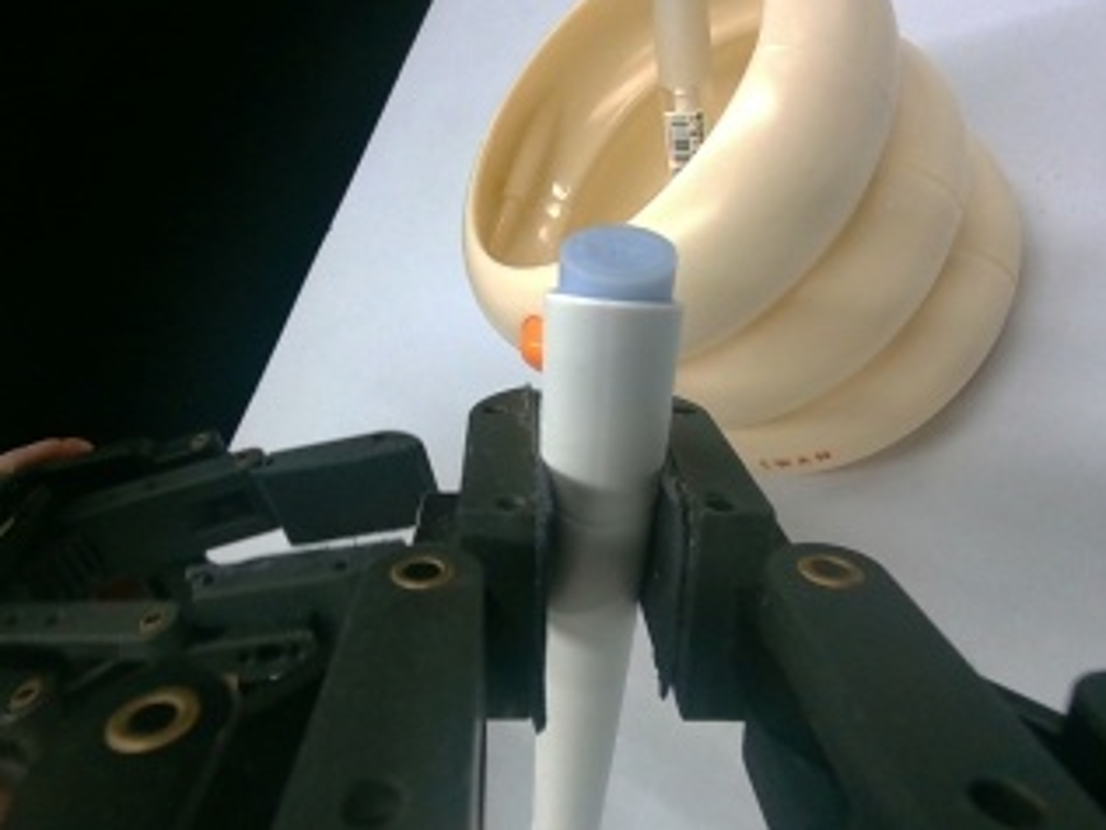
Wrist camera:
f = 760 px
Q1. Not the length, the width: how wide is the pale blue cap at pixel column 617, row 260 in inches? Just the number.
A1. 0.5

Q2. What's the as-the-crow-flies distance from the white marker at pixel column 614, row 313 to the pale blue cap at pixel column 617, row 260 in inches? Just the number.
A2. 0.2

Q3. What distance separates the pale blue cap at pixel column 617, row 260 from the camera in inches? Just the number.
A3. 3.2

